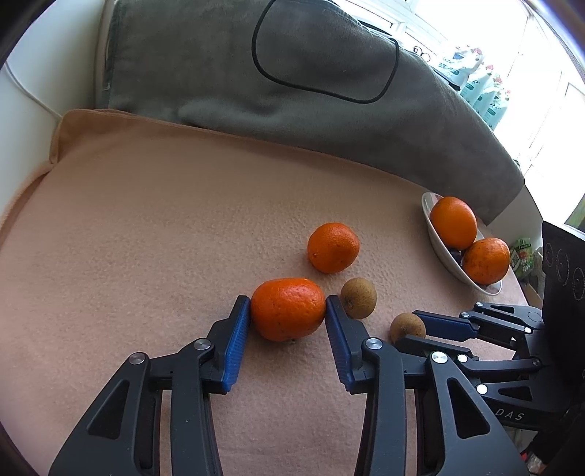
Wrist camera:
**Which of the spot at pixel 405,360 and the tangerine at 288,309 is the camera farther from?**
The tangerine at 288,309.

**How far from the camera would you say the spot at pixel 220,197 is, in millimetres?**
176 millimetres.

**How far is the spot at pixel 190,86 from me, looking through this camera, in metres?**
0.191 metres.

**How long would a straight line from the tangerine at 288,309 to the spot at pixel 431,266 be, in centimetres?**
19.6 centimetres.

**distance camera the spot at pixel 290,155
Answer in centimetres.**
25.0 centimetres.

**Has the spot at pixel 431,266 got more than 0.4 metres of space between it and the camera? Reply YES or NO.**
NO.

